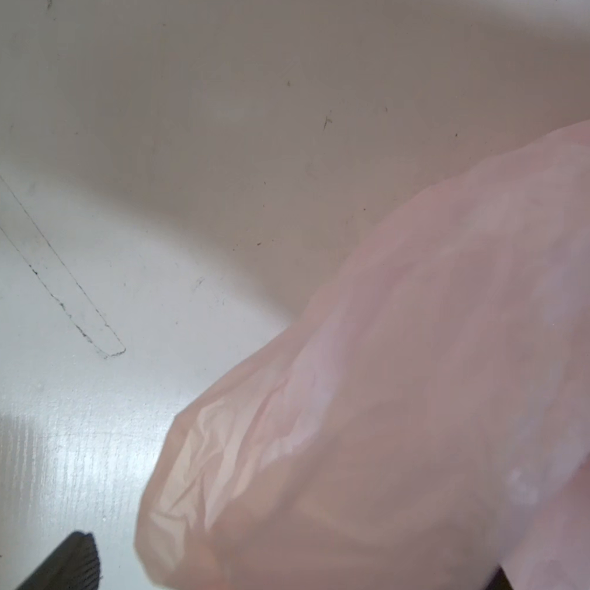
* **the pale pink plastic bag at <382, 533> left/right of gripper:** right
* **the pale pink plastic bag at <382, 533> approach-axis distance ahead of gripper (centimeters):** 4.9
